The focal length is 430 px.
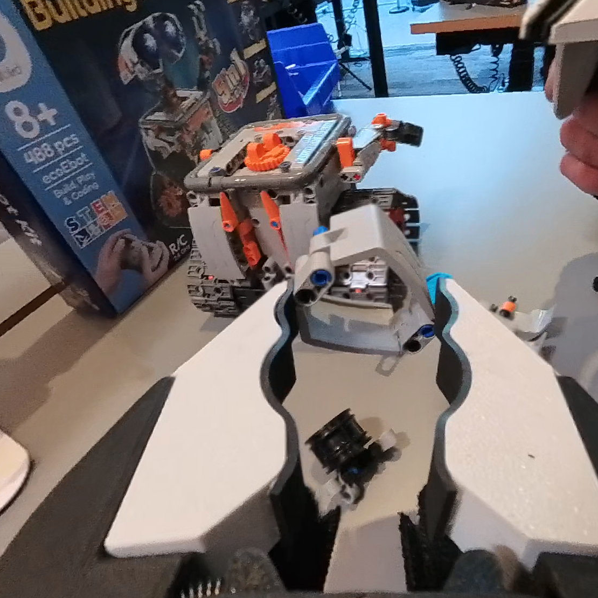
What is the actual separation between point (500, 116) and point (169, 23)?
0.384m

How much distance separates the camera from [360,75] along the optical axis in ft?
11.450

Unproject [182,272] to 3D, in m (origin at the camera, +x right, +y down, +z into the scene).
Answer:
(-0.102, -0.022, 0.432)

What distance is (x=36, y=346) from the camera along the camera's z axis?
0.398 m

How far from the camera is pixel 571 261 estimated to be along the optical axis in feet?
0.991

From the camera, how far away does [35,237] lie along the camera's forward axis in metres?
0.357

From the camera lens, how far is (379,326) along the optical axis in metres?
0.145

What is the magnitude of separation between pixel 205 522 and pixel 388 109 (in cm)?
67.5

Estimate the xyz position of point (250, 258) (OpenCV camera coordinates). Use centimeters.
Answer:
(-2.9, -2.7, 31.0)

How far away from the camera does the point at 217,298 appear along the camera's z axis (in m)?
0.337

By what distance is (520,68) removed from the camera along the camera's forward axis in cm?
145.4

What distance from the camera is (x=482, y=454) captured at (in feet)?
0.225

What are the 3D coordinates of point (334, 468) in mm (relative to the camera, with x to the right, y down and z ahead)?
(19, 84, 209)

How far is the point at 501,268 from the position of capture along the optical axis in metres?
0.317
